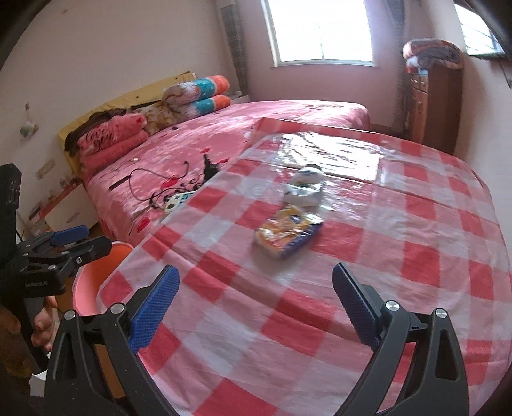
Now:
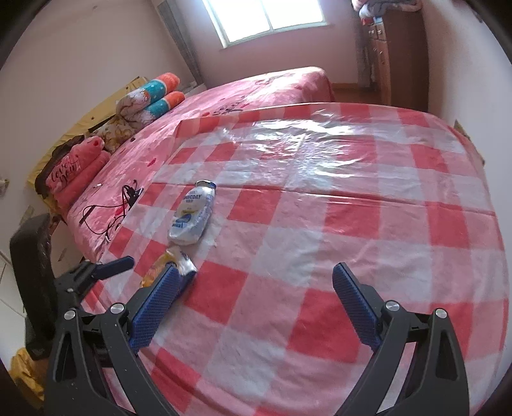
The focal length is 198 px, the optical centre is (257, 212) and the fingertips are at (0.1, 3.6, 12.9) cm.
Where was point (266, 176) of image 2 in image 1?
[358, 174]
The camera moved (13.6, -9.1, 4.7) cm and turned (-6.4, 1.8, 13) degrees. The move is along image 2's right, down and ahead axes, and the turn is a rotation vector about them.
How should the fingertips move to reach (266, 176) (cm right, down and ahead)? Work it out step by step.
In image 1: (358, 174)
Lens distortion: too large to triangulate
Estimated depth: about 26.1 cm
Right of the camera = (x - centre x) * depth / focal length = (266 - 257) * 26.1 / 198 = 1.2 cm
Down from the camera = (y - centre y) * depth / focal length = (176 - 212) * 26.1 / 198 = -4.7 cm
From the fingertips = (right, down, depth) - fingertips = (1.2, -4.7, 26.1) - (0.1, 3.6, 12.9) = (1.1, -8.3, 13.2) cm
Would closing now pinch that exact spot? no
